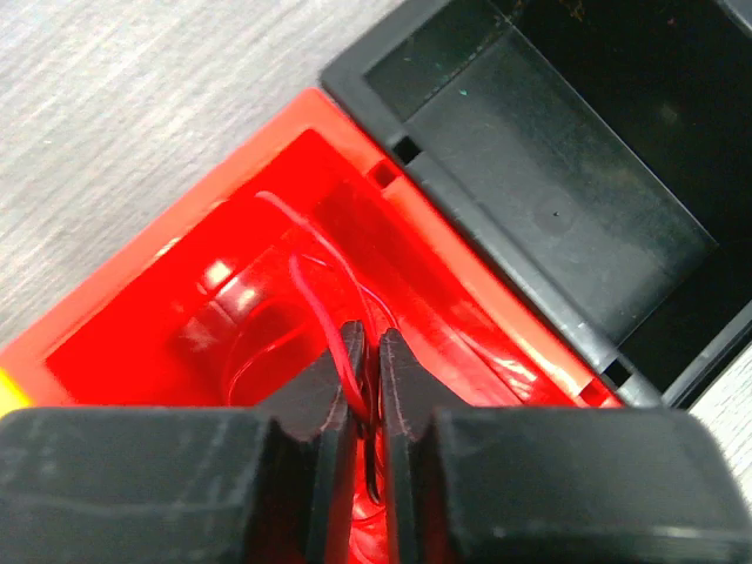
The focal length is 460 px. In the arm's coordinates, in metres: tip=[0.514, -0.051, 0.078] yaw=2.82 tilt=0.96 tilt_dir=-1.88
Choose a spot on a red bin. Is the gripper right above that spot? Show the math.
Red bin: at (176, 306)
Spot straight below the gripper: (371, 333)
Offset right in the picture ≈ -0.073 m
Offset up in the picture ≈ 0.009 m
Picture right, in the arm's axes = (cos(yaw), sin(yaw)) = (cos(2.82), sin(2.82)) = (-0.949, 0.316)
Picture up, in the arm's axes = (-sin(yaw), cos(yaw)) = (-0.316, -0.949)
Move = offset right * picture right + offset up * picture up = -0.073 * (-0.949, 0.316) + 0.009 * (-0.316, -0.949) = (0.066, -0.032) m
New position = tip + move = (0.514, -0.051) + (0.066, -0.032) = (0.580, -0.083) m
Length of the move = sqrt(0.066^2 + (-0.032)^2) = 0.073 m
Lined up (within 0.02 m)? 0.073 >= 0.02, so no
